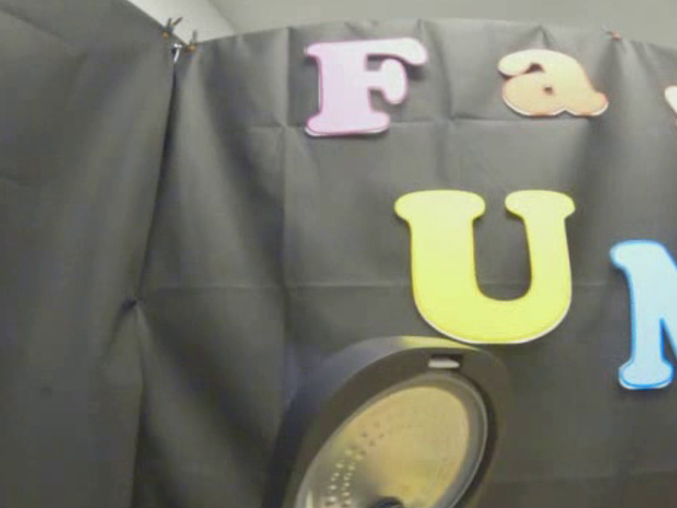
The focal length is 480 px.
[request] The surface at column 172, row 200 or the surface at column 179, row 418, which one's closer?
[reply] surface at column 179, row 418
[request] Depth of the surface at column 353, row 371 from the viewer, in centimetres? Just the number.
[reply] 32
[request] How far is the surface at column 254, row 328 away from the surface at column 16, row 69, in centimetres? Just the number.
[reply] 79
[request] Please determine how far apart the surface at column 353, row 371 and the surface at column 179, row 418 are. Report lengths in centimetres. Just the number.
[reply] 67
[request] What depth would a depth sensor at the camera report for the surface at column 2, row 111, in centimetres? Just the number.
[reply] 67
